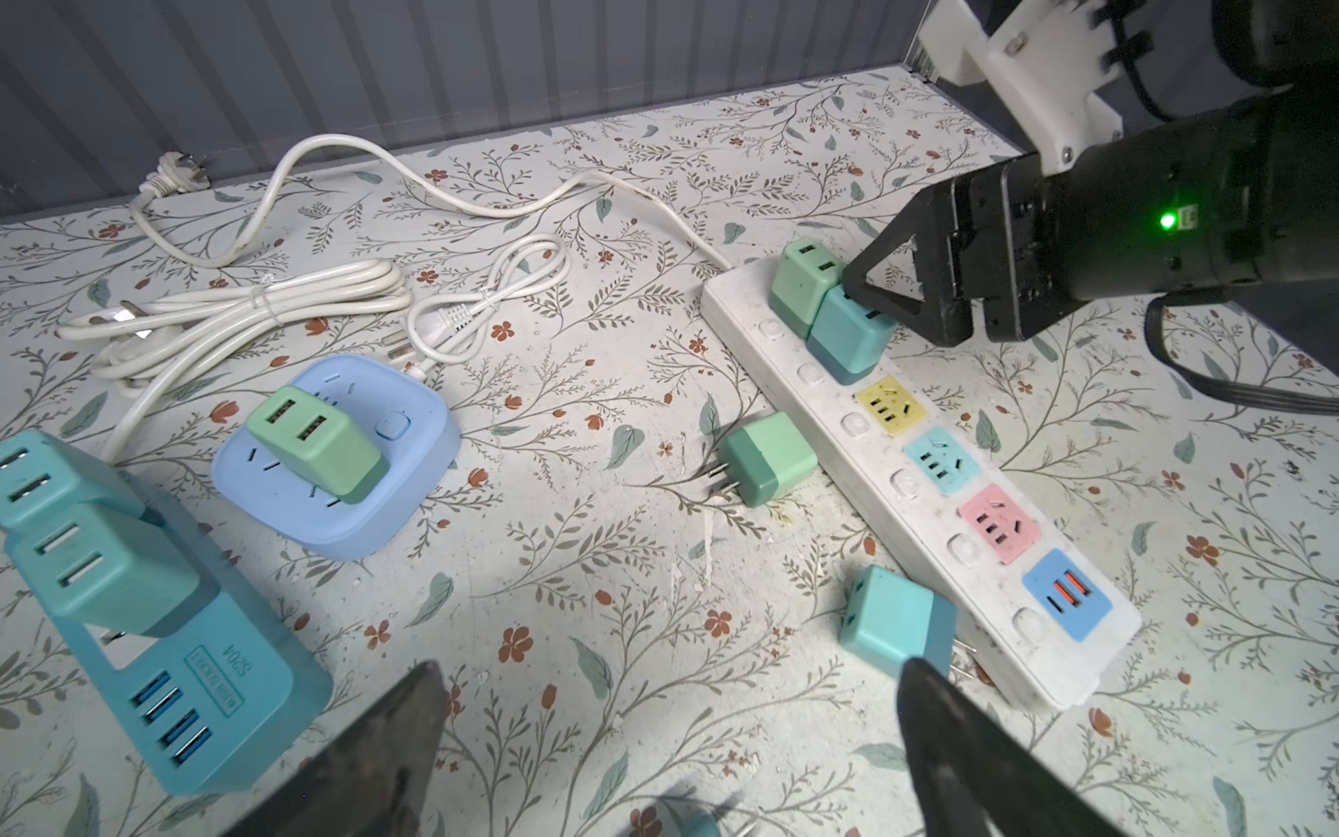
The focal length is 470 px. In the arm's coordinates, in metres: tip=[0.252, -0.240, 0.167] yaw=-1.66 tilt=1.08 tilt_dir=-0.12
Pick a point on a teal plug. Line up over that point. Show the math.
Teal plug: pixel (899, 623)
Where the gripper would land: (643, 737)
Error right in the picture: about 0.126 m
Error up in the picture: about 0.043 m
Picture right, in the arm's axes = (cos(yaw), sin(yaw)) = (cos(-1.66), sin(-1.66)) = (-0.089, -0.996)
Picture up, in the arm's axes = (-sin(yaw), cos(yaw)) = (0.996, -0.089)
Move = error right * picture right + error up * picture up = 0.126 * (-0.089, -0.996) + 0.043 * (0.996, -0.089) = (0.032, -0.129) m
Goal = tip + move = (0.252, -0.240) + (0.032, -0.129) = (0.284, -0.369) m
Distance to move = sqrt(0.032^2 + (-0.129)^2) = 0.133 m
Lined up already (within 0.02 m)? 0.133 >= 0.02, so no
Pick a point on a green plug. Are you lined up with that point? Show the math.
Green plug: pixel (304, 431)
Where the gripper would land: (643, 737)
Error right in the picture: about -0.154 m
Error up in the picture: about 0.103 m
Picture right, in the arm's axes = (cos(yaw), sin(yaw)) = (cos(-1.66), sin(-1.66)) = (-0.089, -0.996)
Picture up, in the arm's axes = (-sin(yaw), cos(yaw)) = (0.996, -0.089)
Move = error right * picture right + error up * picture up = -0.154 * (-0.089, -0.996) + 0.103 * (0.996, -0.089) = (0.116, 0.144) m
Goal = tip + move = (0.252, -0.240) + (0.116, 0.144) = (0.368, -0.096) m
Distance to move = sqrt(0.116^2 + 0.144^2) = 0.185 m
Lined up (within 0.02 m)? 0.185 >= 0.02, so no
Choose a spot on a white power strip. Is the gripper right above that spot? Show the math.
White power strip: pixel (1043, 667)
Where the gripper would land: (643, 737)
Error right in the picture: about 0.191 m
Error up in the picture: about 0.024 m
Picture right, in the arm's axes = (cos(yaw), sin(yaw)) = (cos(-1.66), sin(-1.66)) = (-0.089, -0.996)
Picture up, in the arm's axes = (-sin(yaw), cos(yaw)) = (0.996, -0.089)
Move = error right * picture right + error up * picture up = 0.191 * (-0.089, -0.996) + 0.024 * (0.996, -0.089) = (0.007, -0.192) m
Goal = tip + move = (0.252, -0.240) + (0.007, -0.192) = (0.259, -0.432) m
Distance to move = sqrt(0.007^2 + (-0.192)^2) = 0.192 m
Lined up (within 0.02 m)? 0.192 >= 0.02, so no
